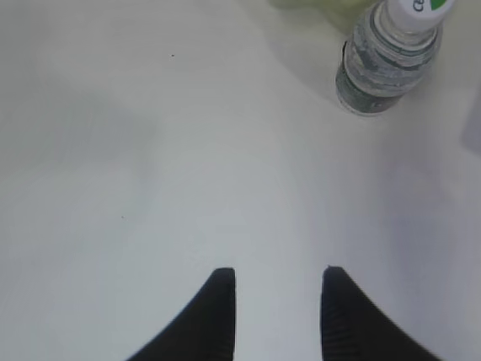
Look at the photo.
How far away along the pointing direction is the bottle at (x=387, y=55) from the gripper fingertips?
16.9 cm more.

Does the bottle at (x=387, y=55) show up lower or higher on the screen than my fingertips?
In the 2D image, the bottle at (x=387, y=55) appears higher than the fingertips.

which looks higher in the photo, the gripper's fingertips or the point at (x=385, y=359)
The gripper's fingertips are higher in the photo.

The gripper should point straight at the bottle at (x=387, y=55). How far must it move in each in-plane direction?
Shift 6.8 cm right and 6.1 cm up.

